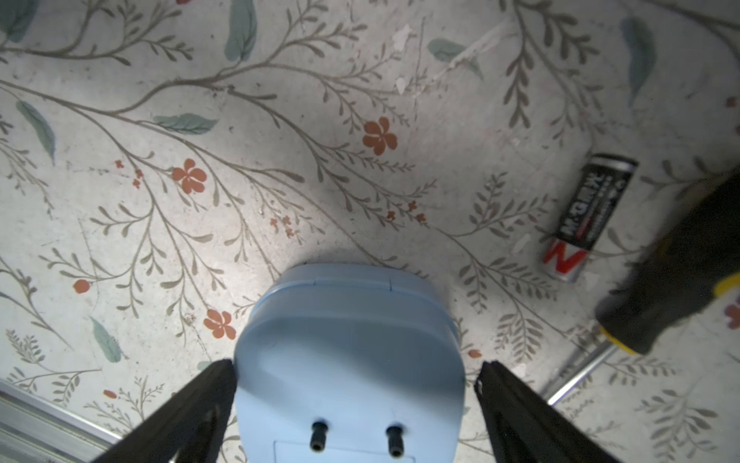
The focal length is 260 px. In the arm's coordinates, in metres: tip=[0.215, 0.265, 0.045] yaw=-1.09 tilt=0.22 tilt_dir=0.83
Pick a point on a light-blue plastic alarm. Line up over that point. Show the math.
Light-blue plastic alarm: at (348, 353)
Where the gripper would land: (360, 374)
Offset right in the image ~ -0.004 m
Offset up in the image ~ 0.010 m
Image right, in the arm's axes = (cos(yaw), sin(yaw)) = (cos(-1.09), sin(-1.09)) = (0.462, -0.887)
Image up, in the arm's axes = (-sin(yaw), cos(yaw)) = (0.887, 0.462)
Move = offset right * image right + offset up * image up = -0.004 * (0.462, -0.887) + 0.010 * (0.887, 0.462) = (0.007, 0.008) m
New position = tip + move = (0.215, 0.265) + (0.007, 0.008) = (0.222, 0.273) m
Distance to move = sqrt(0.007**2 + 0.008**2) = 0.011 m
Lined up already (within 0.02 m)? 0.011 < 0.02, so yes
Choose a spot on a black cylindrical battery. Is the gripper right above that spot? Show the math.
Black cylindrical battery: at (593, 212)
Where the gripper would land: (360, 374)
Offset right in the image ~ 0.086 m
Offset up in the image ~ 0.053 m
Image right, in the arm's axes = (cos(yaw), sin(yaw)) = (cos(-1.09), sin(-1.09)) = (0.462, -0.887)
Image up, in the arm's axes = (-sin(yaw), cos(yaw)) = (0.887, 0.462)
Move = offset right * image right + offset up * image up = 0.086 * (0.462, -0.887) + 0.053 * (0.887, 0.462) = (0.087, -0.052) m
New position = tip + move = (0.215, 0.265) + (0.087, -0.052) = (0.302, 0.213) m
Distance to move = sqrt(0.087**2 + (-0.052)**2) = 0.101 m
Lined up (within 0.02 m)? 0.101 >= 0.02, so no
